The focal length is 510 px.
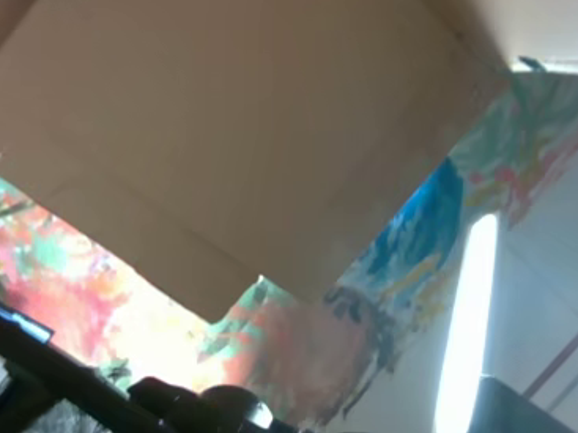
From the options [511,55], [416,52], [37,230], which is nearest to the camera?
[511,55]

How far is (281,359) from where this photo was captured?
9.795ft

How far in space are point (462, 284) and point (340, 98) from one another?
198.4 centimetres

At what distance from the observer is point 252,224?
1028 mm

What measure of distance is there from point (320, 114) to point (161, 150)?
1.018ft

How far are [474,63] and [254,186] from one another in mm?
490

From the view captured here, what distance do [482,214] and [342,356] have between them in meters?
1.153

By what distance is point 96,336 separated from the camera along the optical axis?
3.061 meters

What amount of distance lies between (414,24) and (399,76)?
0.098m

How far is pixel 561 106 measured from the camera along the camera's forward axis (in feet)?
7.535

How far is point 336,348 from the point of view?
2948mm

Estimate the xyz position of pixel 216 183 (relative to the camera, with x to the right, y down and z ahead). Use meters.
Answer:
(-0.141, -0.064, 0.996)

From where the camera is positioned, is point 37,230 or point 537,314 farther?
point 37,230

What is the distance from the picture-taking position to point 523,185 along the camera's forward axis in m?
2.403

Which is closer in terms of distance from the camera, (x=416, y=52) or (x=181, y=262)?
(x=416, y=52)

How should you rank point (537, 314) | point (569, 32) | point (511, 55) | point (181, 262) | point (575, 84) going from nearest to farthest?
point (569, 32), point (511, 55), point (181, 262), point (575, 84), point (537, 314)

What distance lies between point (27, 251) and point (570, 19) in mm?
2959

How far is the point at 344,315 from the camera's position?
288.3 centimetres

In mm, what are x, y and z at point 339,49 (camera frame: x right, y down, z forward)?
(94, -312, 952)

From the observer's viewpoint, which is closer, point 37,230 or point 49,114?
point 49,114

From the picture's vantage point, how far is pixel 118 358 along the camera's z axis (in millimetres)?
3098

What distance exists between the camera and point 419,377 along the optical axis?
296.6 cm

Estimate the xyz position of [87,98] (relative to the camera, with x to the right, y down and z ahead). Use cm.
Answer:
(-36.6, -21.4, 92.6)
